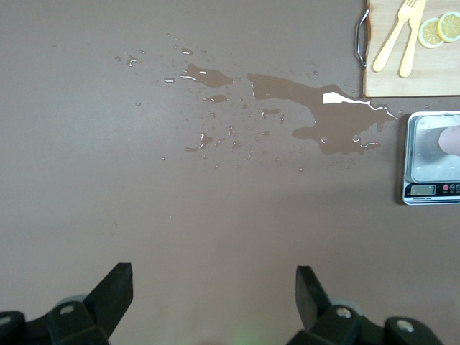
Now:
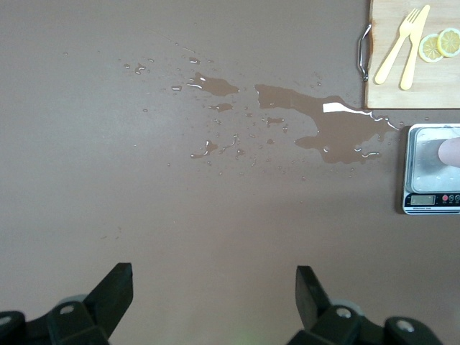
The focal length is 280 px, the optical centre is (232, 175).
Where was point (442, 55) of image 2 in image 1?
[442, 40]
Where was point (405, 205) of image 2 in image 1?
[404, 195]
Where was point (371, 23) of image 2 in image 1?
[368, 8]
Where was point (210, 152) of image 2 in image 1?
[206, 145]
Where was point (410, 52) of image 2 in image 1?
[409, 38]
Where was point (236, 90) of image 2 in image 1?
[230, 81]
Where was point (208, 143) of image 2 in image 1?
[203, 136]
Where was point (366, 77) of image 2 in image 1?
[364, 65]
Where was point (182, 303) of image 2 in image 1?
[181, 298]
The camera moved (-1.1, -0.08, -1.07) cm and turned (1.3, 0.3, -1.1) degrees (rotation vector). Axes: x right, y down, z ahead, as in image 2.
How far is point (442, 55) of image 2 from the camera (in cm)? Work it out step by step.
In image 1: (442, 40)
Lens distortion: small
Corrected for the turn = (442, 40) rotated by (-1.3, -0.3, 1.1) degrees = (440, 52)
Disparity in y = 52 - 55 = -3 px, too small to triangulate
Estimated depth: about 58.4 cm
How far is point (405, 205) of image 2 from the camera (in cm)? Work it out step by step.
In image 1: (404, 195)
Lens distortion: small
Corrected for the turn = (404, 195) rotated by (-1.3, -0.3, 1.1) degrees = (402, 205)
Disparity in x = 402 - 405 = -3 px, too small to triangulate
Estimated depth: about 62.2 cm
